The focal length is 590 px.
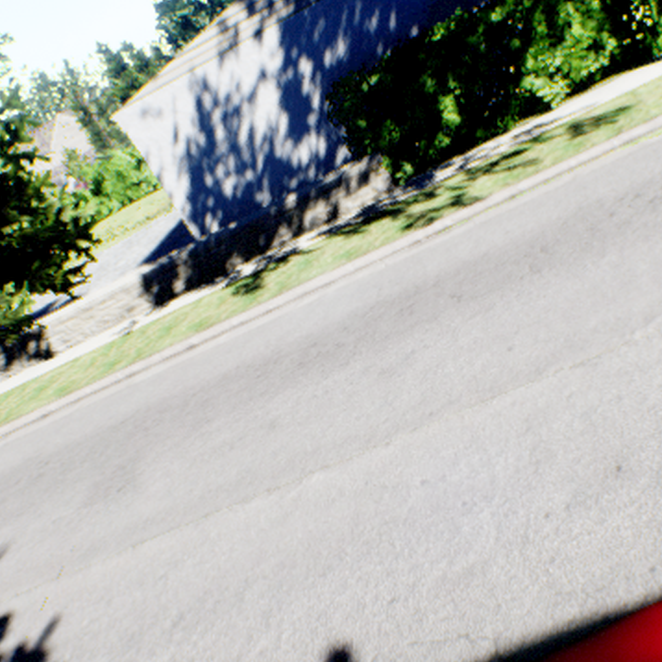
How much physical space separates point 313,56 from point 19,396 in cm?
922

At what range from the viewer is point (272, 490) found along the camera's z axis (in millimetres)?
4960

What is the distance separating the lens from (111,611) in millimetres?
4639

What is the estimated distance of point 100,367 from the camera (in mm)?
10483

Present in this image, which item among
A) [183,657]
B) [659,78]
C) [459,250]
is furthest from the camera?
[659,78]

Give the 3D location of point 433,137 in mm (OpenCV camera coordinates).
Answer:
(2080, -3761, 11887)

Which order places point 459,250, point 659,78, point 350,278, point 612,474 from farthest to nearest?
point 659,78, point 350,278, point 459,250, point 612,474

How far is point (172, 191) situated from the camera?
49.1ft

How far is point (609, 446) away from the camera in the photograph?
11.6 feet

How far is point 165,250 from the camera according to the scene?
18.6 metres

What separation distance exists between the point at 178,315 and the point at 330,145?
5.95 metres

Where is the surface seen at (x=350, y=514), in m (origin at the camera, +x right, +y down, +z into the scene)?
(0.15, 1.35, 4.20)

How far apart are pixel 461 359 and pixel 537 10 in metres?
7.99

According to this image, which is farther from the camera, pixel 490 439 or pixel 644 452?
pixel 490 439

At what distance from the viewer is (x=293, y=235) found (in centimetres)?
1164

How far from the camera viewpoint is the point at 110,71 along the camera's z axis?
5322 centimetres

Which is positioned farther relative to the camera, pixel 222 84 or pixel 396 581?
pixel 222 84

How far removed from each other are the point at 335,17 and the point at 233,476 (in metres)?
11.2

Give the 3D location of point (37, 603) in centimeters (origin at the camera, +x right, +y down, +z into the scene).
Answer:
(-253, 240, 525)

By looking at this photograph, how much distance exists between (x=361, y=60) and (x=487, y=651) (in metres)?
13.2

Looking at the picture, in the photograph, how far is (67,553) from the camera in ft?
18.9

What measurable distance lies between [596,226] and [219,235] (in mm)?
7388

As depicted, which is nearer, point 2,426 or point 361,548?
point 361,548
